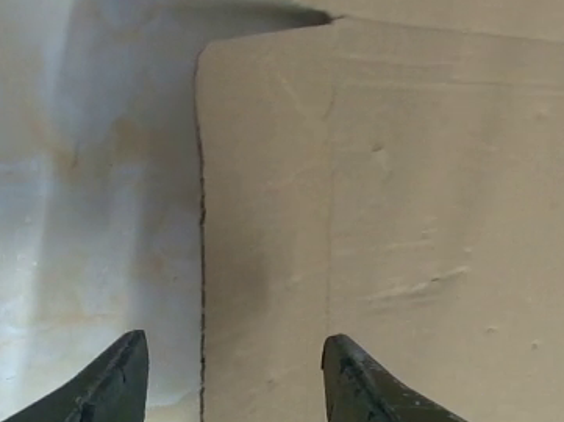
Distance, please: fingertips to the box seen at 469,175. 13.2 cm
